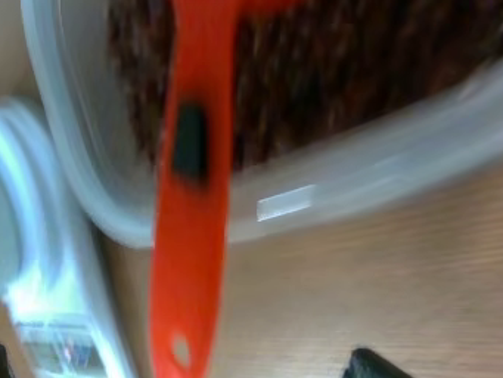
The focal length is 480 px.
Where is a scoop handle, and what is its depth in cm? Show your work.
Pixel: (196, 141)
Edge pixels: (158, 202), (227, 208)
Size in the image = sqrt((227 - 158)**2 + (208 - 202)**2) = 69 px
Actual size ~ 1.6 cm
Distance from the camera = focal length * actual size / size in the image = 480 * 1.6 / 69 = 11.1 cm
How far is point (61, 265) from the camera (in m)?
0.31
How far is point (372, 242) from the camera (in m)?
0.16
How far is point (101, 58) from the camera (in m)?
0.17
